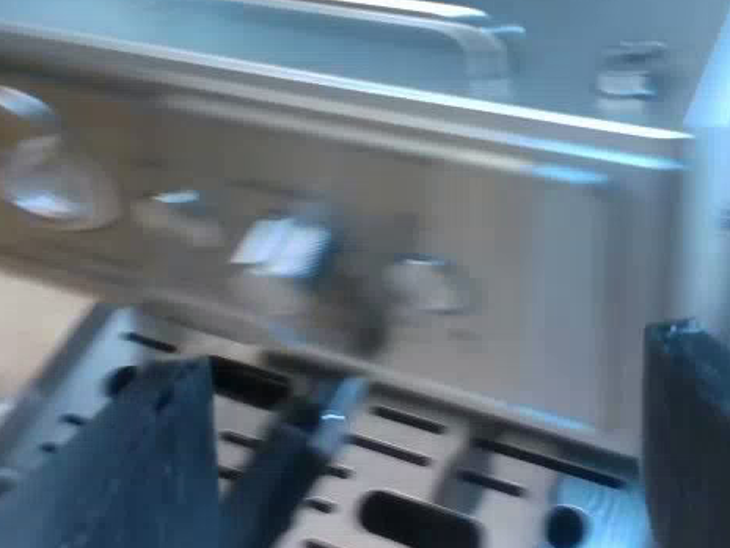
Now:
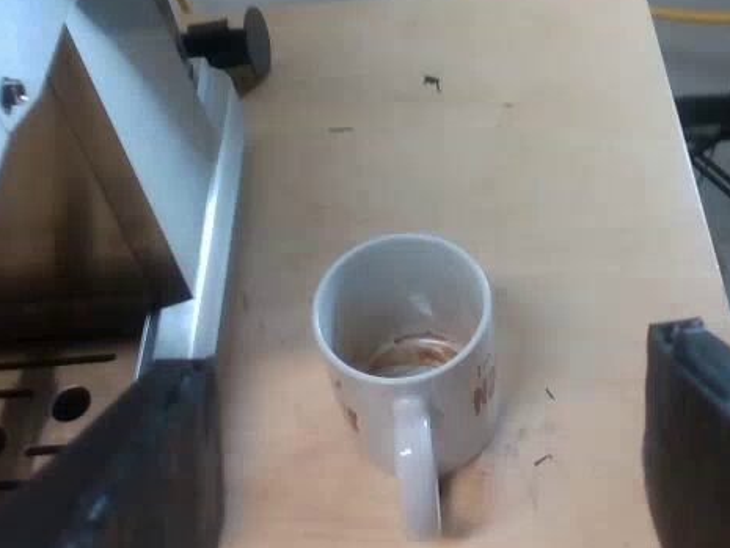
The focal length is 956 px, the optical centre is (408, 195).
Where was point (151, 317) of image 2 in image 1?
hidden
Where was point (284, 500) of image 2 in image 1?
out of view
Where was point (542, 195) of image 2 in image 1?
out of view
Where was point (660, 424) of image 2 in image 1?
on the gripper
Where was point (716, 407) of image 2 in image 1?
on the gripper
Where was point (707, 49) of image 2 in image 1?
out of view
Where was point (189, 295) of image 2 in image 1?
hidden
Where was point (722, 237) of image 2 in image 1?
out of view
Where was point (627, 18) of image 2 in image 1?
out of view
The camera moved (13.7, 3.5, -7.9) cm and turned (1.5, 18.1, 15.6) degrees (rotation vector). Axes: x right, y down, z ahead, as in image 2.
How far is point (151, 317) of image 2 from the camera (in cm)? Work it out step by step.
In image 1: hidden, so can't triangulate
Estimated depth ≈ 48.7 cm
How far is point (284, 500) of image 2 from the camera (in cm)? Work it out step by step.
In image 1: out of view, so can't triangulate
Estimated depth ≈ 47.5 cm
